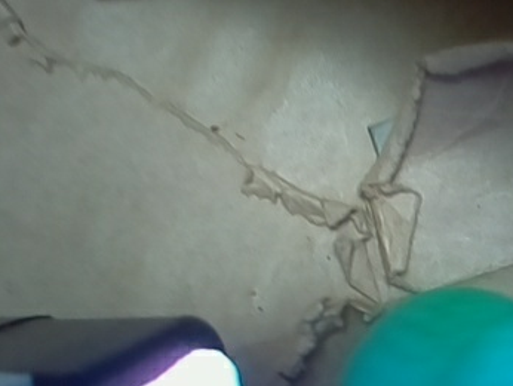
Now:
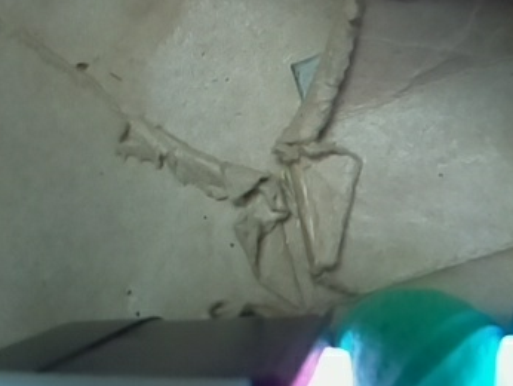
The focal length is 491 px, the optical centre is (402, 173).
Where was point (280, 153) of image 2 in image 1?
[364, 192]
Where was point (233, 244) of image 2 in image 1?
[329, 257]
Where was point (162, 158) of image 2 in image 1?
[277, 195]
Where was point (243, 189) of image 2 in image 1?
[339, 217]
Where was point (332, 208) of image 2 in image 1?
[401, 231]
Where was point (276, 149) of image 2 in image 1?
[360, 189]
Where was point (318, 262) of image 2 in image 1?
[392, 269]
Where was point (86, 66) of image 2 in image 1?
[218, 128]
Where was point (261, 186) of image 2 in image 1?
[352, 215]
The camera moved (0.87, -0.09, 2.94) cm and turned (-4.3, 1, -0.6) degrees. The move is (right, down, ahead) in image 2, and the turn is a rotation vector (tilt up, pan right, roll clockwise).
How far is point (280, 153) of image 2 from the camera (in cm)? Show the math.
In image 1: (364, 192)
Lens distortion: small
Corrected for the turn = (364, 192) rotated by (4.3, -1, 0.6) degrees = (355, 155)
Shift in x = 355 − 280 = 75 px
Pixels from centre = 355 − 402 = -47 px
Depth = (focal length × move right − pixels from centre × move ahead) / shift = (491 × 0.87 − (-47) × 2.94) / 75 = (427.17 − (-138.18)) / 75 = 565.35 / 75 = 7.5 cm
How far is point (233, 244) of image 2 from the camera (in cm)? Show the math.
In image 1: (329, 257)
Lens distortion: small
Corrected for the turn = (329, 257) rotated by (4.3, -1, 0.6) degrees = (320, 219)
Shift in x = 320 − 233 = 87 px
Pixels from centre = 320 − 402 = -82 px
Depth = (focal length × move right − pixels from centre × move ahead) / shift = (491 × 0.87 − (-82) × 2.94) / 87 = (427.17 − (-241.08)) / 87 = 668.25 / 87 = 7.7 cm
